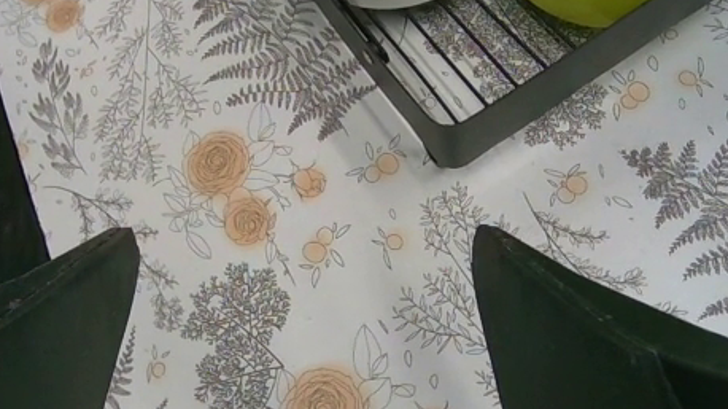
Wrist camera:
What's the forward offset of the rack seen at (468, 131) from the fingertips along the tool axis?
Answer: 4.1 in forward.
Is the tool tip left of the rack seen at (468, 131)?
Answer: Yes
